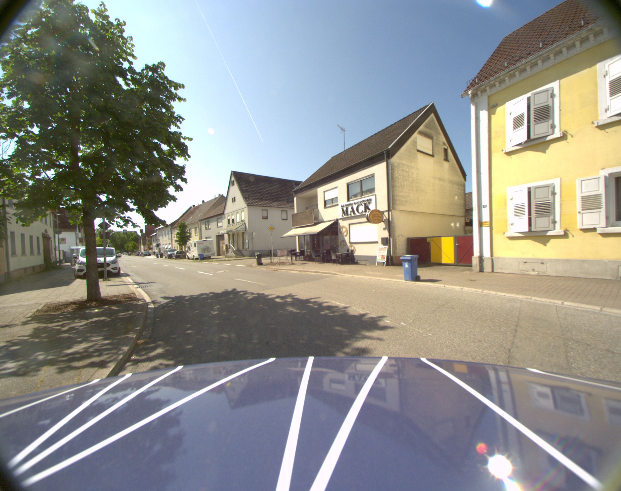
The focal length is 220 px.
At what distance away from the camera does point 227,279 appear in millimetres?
11807

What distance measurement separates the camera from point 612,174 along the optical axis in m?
6.07

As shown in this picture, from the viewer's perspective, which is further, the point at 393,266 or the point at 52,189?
the point at 393,266

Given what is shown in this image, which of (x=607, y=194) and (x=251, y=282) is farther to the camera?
(x=251, y=282)

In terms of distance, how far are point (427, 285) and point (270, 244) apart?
24672mm

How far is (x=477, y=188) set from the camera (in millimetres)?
8709

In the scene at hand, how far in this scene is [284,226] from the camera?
1241 inches

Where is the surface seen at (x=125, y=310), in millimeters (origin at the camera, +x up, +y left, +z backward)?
(-1719, 5155, -6041)

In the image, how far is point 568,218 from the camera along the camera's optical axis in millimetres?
6781

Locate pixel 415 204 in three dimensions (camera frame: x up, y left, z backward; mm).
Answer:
(2619, -6279, -13196)

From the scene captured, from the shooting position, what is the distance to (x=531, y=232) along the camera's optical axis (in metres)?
7.64

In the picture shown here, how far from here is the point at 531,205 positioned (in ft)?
26.0

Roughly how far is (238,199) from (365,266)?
76.0 feet

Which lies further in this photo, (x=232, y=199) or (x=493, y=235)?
(x=232, y=199)

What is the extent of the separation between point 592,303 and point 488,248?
149 inches

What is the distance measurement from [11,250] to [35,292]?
7487mm

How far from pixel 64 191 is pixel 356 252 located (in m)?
12.9

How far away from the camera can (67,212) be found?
6.11m

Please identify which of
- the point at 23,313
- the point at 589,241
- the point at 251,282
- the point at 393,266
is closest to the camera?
the point at 23,313

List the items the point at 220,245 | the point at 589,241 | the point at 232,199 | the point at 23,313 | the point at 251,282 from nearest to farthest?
1. the point at 23,313
2. the point at 589,241
3. the point at 251,282
4. the point at 232,199
5. the point at 220,245

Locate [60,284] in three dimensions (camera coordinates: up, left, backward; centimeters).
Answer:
(-200, 1365, -1183)

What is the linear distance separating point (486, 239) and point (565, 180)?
8.88ft

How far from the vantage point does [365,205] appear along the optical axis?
44.3 feet
